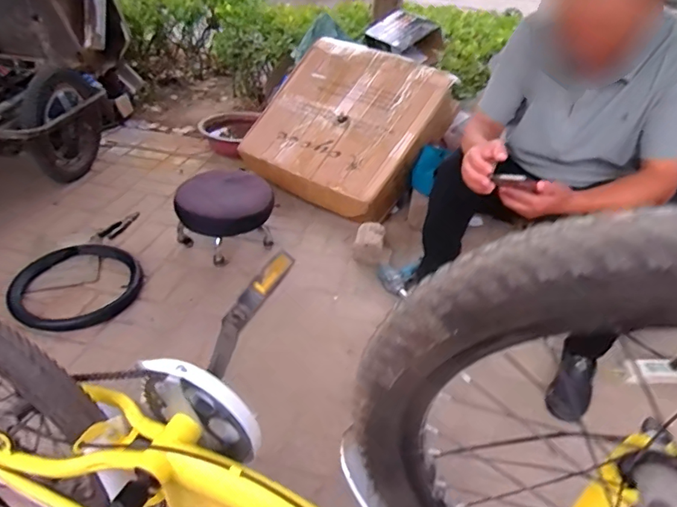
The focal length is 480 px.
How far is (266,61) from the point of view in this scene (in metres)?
2.591

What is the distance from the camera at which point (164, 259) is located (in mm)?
1551

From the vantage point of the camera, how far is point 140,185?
1.908 meters

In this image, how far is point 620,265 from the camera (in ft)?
0.667

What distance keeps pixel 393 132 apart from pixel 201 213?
76.5cm

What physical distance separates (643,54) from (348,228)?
3.364 ft

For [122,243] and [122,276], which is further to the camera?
[122,243]

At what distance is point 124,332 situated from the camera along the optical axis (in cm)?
133.7

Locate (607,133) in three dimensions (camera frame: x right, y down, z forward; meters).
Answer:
(0.590, -0.262, 1.058)

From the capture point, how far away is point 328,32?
7.293 feet

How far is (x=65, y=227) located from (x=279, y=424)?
1.181 m

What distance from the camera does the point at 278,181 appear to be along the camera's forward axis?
75.44 inches

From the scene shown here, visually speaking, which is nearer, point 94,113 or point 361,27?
point 94,113

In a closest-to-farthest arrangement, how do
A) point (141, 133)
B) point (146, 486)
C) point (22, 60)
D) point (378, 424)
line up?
point (378, 424) < point (146, 486) < point (22, 60) < point (141, 133)

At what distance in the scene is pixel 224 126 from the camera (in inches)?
97.32

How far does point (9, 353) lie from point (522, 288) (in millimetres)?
559

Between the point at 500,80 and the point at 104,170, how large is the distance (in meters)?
1.669

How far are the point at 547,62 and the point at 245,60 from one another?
1.880m

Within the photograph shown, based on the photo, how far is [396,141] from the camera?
175.3cm

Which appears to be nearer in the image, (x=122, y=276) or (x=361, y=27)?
(x=122, y=276)

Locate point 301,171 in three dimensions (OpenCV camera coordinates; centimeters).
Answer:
(-14.5, -31.5, 184.6)

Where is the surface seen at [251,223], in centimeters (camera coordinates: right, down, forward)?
(-27.9, -9.7, 152.2)

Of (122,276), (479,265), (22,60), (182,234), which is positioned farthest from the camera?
(22,60)
